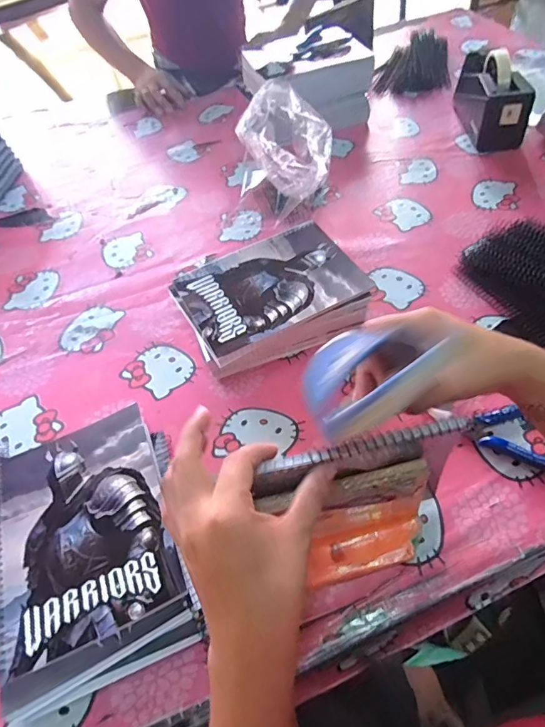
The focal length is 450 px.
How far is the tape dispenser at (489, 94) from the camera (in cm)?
79.5
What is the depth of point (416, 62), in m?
1.00
